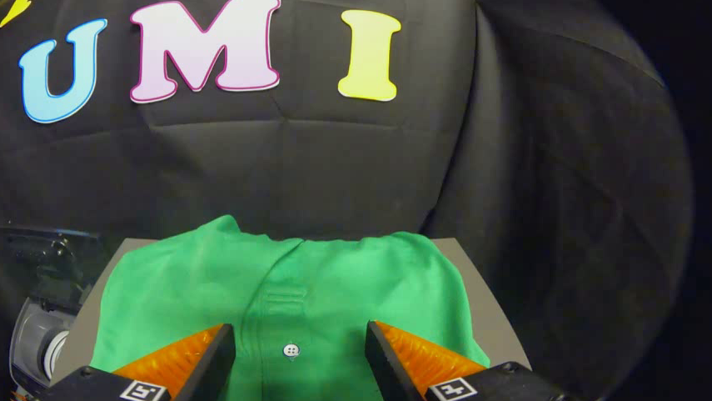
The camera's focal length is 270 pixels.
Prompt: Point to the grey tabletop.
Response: (488, 312)

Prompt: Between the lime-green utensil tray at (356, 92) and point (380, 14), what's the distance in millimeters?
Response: no lime-green utensil tray visible

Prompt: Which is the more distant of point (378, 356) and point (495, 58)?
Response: point (495, 58)

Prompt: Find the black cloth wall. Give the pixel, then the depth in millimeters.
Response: (281, 170), 668 mm

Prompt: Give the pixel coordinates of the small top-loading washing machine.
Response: no small top-loading washing machine visible

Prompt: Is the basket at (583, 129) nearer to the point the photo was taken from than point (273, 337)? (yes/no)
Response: no basket in view

